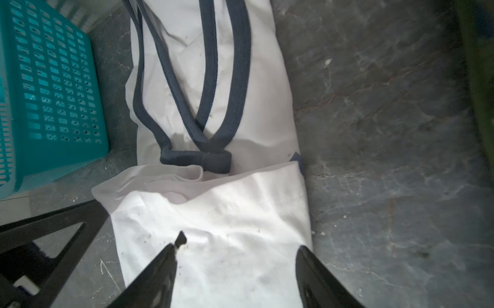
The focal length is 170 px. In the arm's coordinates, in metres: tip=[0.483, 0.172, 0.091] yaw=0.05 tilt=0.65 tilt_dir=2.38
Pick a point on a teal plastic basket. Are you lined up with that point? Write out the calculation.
Teal plastic basket: pixel (54, 138)
Where the gripper would land if it went straight down: (273, 209)
Offset right in the picture: about -0.245 m
Offset up in the picture: about 0.066 m
Picture right, in the arm's axes = (cos(yaw), sin(yaw)) = (cos(0.05), sin(0.05)) = (0.999, 0.050)
Picture up, in the arm's axes = (-sin(yaw), cos(yaw)) = (-0.050, 0.999)
Move = offset right * picture right + offset up * picture up = -0.245 * (0.999, 0.050) + 0.066 * (-0.050, 0.999) = (-0.248, 0.054) m
New position = tip + move = (0.483, 0.172) + (-0.248, 0.054) = (0.235, 0.226) m
Distance to move = sqrt((-0.248)^2 + 0.054^2) = 0.254 m
Lined up (within 0.02 m)? 0.254 >= 0.02, so no
